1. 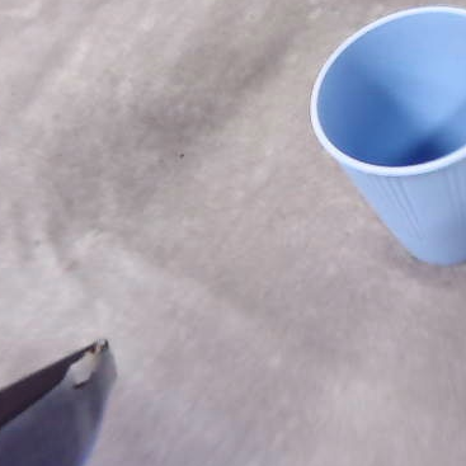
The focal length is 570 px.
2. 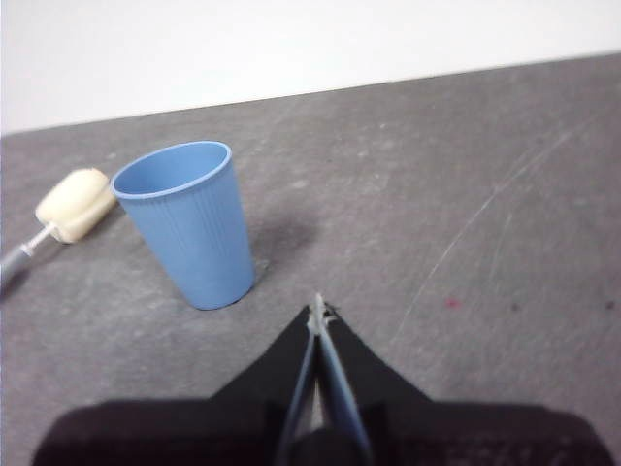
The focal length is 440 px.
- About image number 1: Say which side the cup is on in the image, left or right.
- Right
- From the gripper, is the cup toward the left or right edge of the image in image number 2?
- Left
